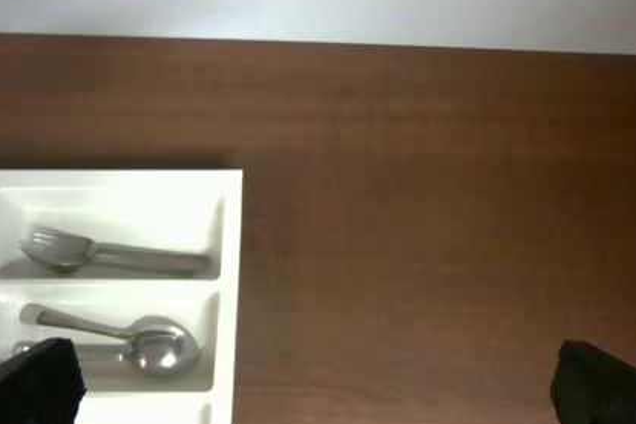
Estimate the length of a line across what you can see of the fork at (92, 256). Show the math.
True size ≈ 19.2 cm
Edges: (20, 244), (195, 275)
Apparent size = sqrt((195 - 20)^2 + (275 - 244)^2) = 178 px
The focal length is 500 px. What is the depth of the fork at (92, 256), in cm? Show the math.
Distance from the camera = focal length * true size / apparent size = 500 * 19.2 / 178 = 53.9 cm
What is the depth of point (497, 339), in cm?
51.5
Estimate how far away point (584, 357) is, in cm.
8.5
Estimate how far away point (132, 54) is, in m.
0.636
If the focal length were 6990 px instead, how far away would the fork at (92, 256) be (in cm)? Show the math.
Distance from the camera = focal length * true size / apparent size = 6990 * 19.2 / 178 = 754.0 cm
